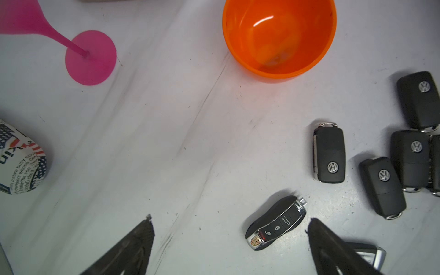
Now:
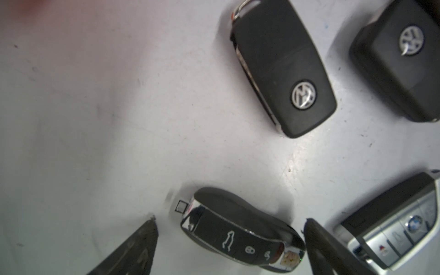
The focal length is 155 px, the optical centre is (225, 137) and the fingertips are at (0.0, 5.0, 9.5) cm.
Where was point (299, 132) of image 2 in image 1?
[323, 179]
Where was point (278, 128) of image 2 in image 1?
[315, 174]
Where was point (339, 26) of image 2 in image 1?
[359, 152]
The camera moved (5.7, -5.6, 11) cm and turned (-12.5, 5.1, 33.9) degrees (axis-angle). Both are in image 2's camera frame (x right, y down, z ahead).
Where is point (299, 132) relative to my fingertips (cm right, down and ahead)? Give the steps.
Same point in image 1: (323, 179)
Lens distortion: small, but non-square pixels can throw off triangulation
Depth by eye ≈ 7.9 cm
Right of the camera = (x - centre x) × depth / focal length = (299 - 225) × 7.9 / 155 = 3.8 cm
Down from the camera = (y - centre y) × depth / focal length = (132 - 137) × 7.9 / 155 = -0.3 cm
Offset = (right, down, depth) - fingertips = (3.8, -0.3, 7.9) - (0.0, 5.0, 9.5) = (3.8, -5.3, -1.6) cm
Is that point where the fingertips would close? no
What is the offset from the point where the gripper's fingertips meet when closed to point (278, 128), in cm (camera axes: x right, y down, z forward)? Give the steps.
Same point in image 1: (315, 174)
Lens distortion: small, but non-square pixels can throw off triangulation
Depth by eye ≈ 8.3 cm
Right of the camera = (x - centre x) × depth / focal length = (278 - 225) × 8.3 / 155 = 2.8 cm
Down from the camera = (y - centre y) × depth / focal length = (128 - 137) × 8.3 / 155 = -0.5 cm
Offset = (right, down, depth) - fingertips = (2.8, -0.5, 8.3) - (0.0, 5.0, 9.5) = (2.8, -5.5, -1.2) cm
Is that point where the fingertips would close? no
